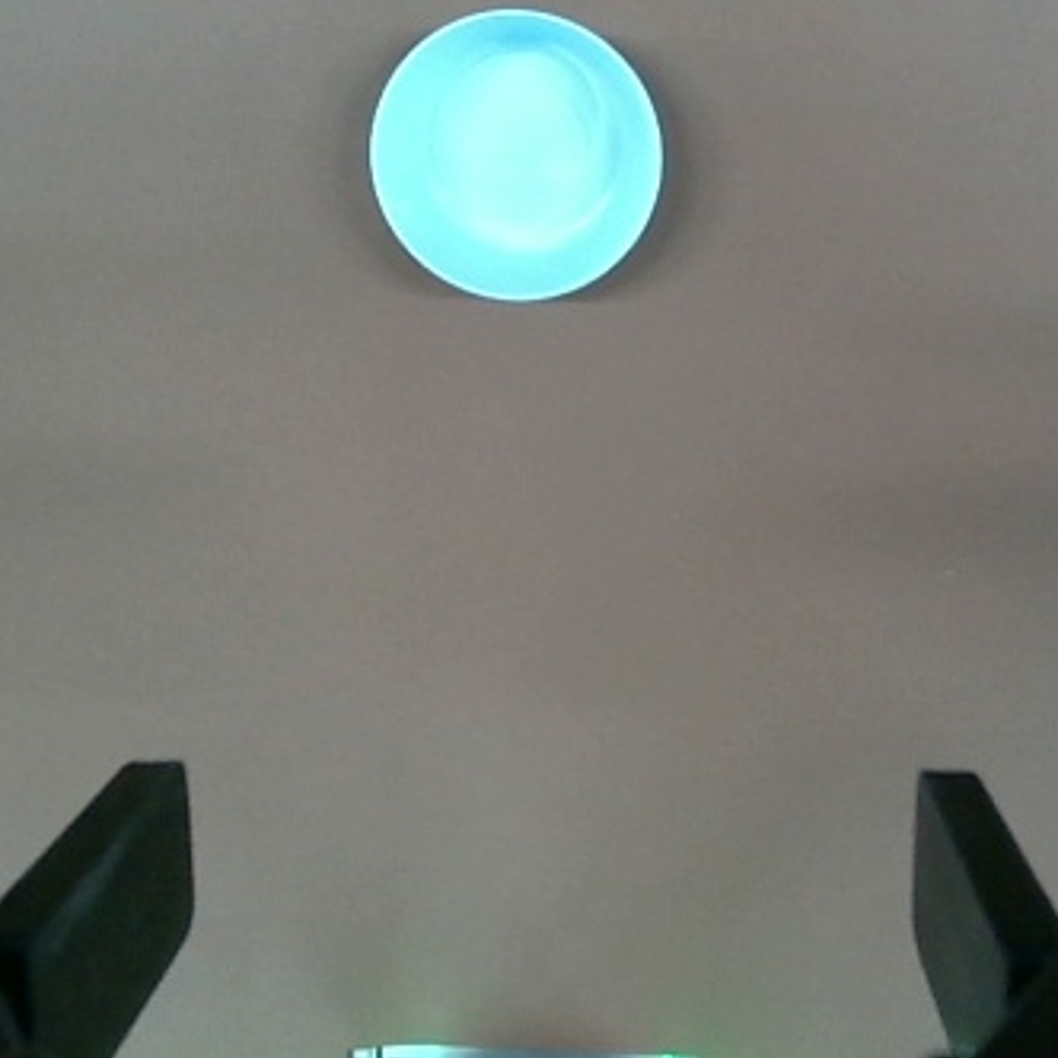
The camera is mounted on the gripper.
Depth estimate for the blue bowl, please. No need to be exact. 55 centimetres
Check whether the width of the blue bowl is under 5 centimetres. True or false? false
